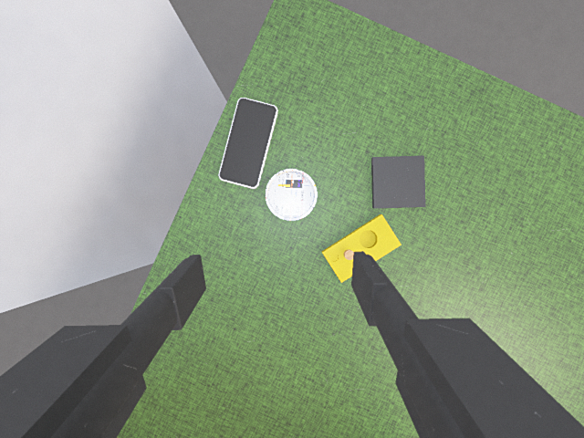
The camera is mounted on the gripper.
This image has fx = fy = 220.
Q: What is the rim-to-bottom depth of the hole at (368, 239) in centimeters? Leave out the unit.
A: 0.8
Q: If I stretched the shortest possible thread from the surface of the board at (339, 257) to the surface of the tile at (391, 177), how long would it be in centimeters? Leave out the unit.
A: 1.0
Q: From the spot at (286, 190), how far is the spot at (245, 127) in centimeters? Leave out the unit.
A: 12.6
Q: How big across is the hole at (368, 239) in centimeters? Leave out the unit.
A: 3.0
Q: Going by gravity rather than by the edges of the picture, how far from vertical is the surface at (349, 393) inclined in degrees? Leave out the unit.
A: 90
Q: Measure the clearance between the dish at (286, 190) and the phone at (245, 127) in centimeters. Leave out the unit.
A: 1.7
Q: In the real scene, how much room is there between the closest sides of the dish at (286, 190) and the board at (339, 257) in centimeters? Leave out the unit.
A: 6.7
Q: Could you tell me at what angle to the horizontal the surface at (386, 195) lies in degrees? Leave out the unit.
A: 0
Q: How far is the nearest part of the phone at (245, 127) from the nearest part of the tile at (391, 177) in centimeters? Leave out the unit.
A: 17.4
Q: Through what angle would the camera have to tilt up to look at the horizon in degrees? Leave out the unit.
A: 89
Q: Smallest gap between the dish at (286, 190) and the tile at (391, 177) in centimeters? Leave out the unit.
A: 9.7
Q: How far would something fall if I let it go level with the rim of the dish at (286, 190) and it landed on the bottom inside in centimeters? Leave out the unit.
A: 1.3
